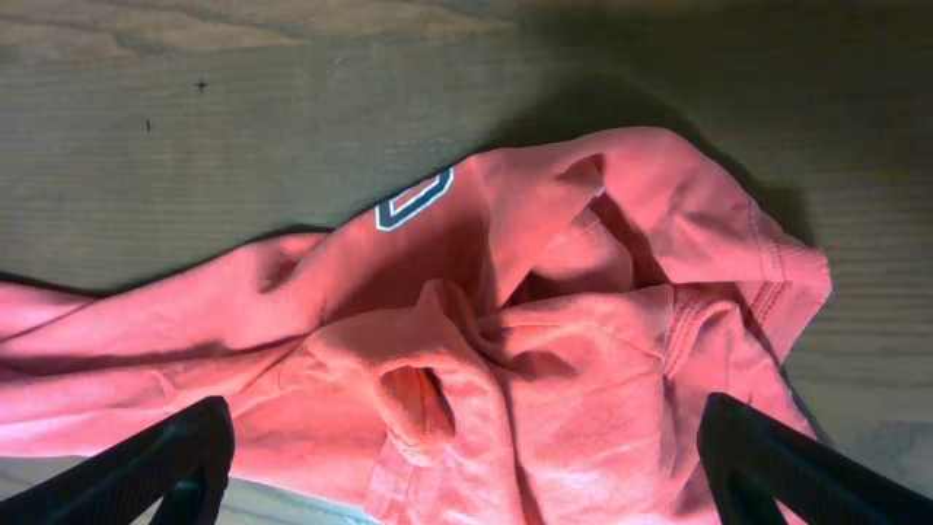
Q: If the gripper were directly over the folds but should be over the dark-edged emblem, which way should it shift to correct the error, right or left?
A: right
B: left
A: B
Q: If this camera image were flipped horizontally twice, which side of the folds would the dark-edged emblem be on: right or left?
A: left
B: right
A: A
Q: With y growing downward, would a filter keeping objects whose y is greater than the y of the folds keep the dark-edged emblem?
A: yes
B: no
A: B
